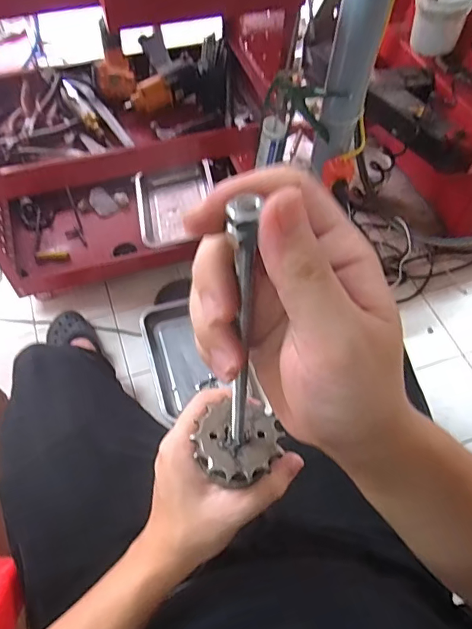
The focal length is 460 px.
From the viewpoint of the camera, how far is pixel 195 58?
1.119m

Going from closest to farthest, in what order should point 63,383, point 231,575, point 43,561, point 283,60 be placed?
1. point 231,575
2. point 43,561
3. point 63,383
4. point 283,60

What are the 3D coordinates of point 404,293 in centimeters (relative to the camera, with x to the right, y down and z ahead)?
(46.5, -5.4, 130.3)

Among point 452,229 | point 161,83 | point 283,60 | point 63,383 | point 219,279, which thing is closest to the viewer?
point 219,279

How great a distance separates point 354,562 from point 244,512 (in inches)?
6.24

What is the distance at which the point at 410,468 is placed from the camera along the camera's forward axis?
211 mm

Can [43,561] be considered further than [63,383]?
No

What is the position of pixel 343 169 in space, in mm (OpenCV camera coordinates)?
(225, -301, 1009)

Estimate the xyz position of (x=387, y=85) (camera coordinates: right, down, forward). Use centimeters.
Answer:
(38.8, -58.4, 126.2)

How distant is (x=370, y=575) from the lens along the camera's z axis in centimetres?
35.4

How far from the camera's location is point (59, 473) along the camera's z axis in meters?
0.416

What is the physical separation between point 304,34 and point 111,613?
147.4cm

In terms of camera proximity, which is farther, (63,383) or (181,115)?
(181,115)

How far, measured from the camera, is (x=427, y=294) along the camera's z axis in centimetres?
130.6

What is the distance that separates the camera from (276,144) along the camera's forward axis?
989 mm

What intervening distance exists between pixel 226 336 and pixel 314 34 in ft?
4.605

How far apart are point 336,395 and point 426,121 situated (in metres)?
1.138

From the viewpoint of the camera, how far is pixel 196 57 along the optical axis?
3.675ft

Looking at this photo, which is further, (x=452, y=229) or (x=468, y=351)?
(x=452, y=229)

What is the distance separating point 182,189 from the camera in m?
1.423

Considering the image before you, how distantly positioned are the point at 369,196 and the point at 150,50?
2.227 feet

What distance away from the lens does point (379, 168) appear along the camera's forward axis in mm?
1264
